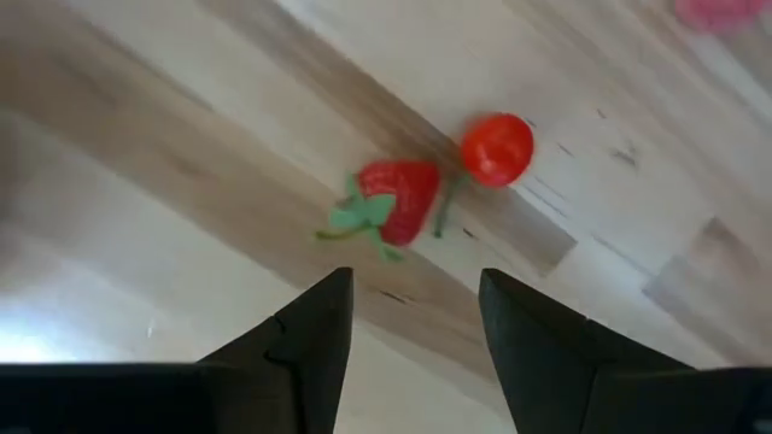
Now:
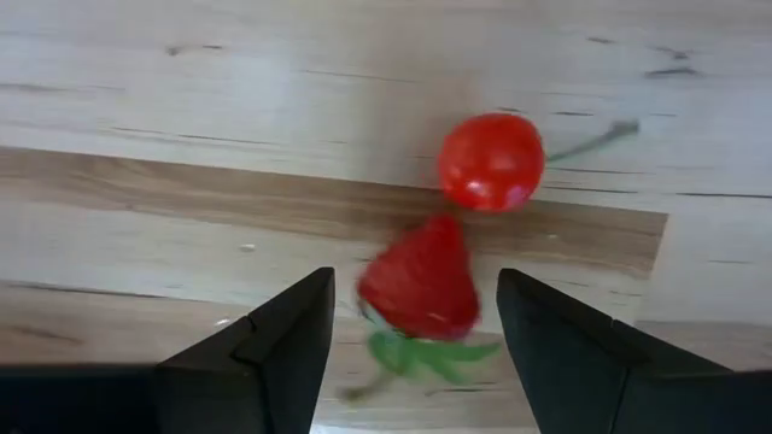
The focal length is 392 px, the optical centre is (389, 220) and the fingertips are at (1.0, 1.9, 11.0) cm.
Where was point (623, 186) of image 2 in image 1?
[562, 209]
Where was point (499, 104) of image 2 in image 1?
[526, 116]
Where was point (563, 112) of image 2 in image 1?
[560, 145]
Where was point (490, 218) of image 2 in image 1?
[478, 184]
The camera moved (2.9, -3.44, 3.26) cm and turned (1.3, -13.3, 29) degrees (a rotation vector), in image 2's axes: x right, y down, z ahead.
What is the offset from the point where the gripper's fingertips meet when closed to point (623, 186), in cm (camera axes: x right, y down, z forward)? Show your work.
Match in image 1: (562, 209)
Lens distortion: small
Without the rotation = (562, 209) rotated by (-1.3, 13.3, -29) degrees = (650, 98)
Disparity in y = 98 - 186 = -88 px
Pixels from centre = 98 - 220 = -122 px
Depth = (focal length · move down - pixels from centre · move ahead) / disparity = (392 · (-3.44) - (-122) · 3.26) / (-88) = (-1348.48 - (-397.72)) / (-88) = -950.76 / (-88) = 10.8 cm
Right of the camera = (x - centre x) · depth / focal length = (623 - 389) · 10.8 / 392 = 6.4 cm
Down from the camera = (y - centre y) · depth / focal length = (186 - 220) · 10.8 / 392 = -0.9 cm
From the fingertips = (right, down, depth) - fingertips = (6.4, -0.9, 10.8) - (1.0, 1.9, 11.0) = (5.4, -2.8, -0.2) cm
Is that point where the fingertips would close? no
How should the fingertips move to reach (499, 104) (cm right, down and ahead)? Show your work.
Match in image 1: (526, 116)
Lens distortion: small
Without the rotation = (526, 116) rotated by (-1.3, 13.3, -29) degrees = (558, 34)
Disparity in y = 34 - 104 = -70 px
Pixels from centre = 34 - 220 = -186 px
Depth = (focal length · move down - pixels from centre · move ahead) / disparity = (392 · (-3.44) - (-186) · 3.26) / (-70) = (-1348.48 - (-606.36)) / (-70) = -742.12 / (-70) = 10.6 cm
Right of the camera = (x - centre x) · depth / focal length = (499 - 389) · 10.6 / 392 = 3.0 cm
Down from the camera = (y - centre y) · depth / focal length = (104 - 220) · 10.6 / 392 = -3.1 cm
From the fingertips = (right, down, depth) - fingertips = (3.0, -3.1, 10.6) - (1.0, 1.9, 11.0) = (2.0, -5.0, -0.4) cm
Is that point where the fingertips would close? no
